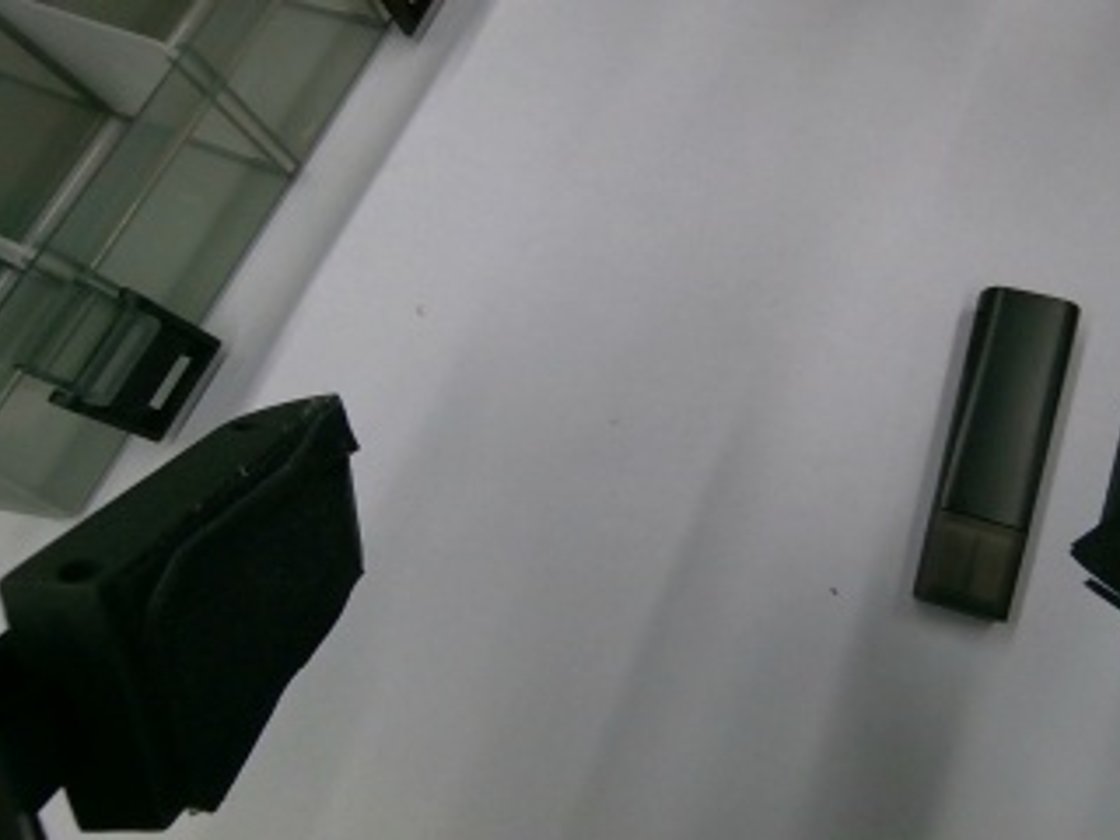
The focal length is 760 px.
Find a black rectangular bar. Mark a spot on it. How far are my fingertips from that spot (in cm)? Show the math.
Where the fingertips would meet: at (743, 433), depth ≈ 11.2 cm
Black rectangular bar: at (1023, 330), depth ≈ 14.2 cm
Forward = object depth - fingertip depth = 14.2 - 11.2 = 3.0 cm
Right of the fingertips ≈ 5.5 cm
Down from the fingertips ≈ -1.9 cm
Distance = √(forward² + right² + down²) = √(3.0² + 5.5² + (-1.9)²) = 6.5 cm
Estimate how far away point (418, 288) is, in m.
0.175
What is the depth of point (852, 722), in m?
0.135
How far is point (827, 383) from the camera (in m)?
0.154
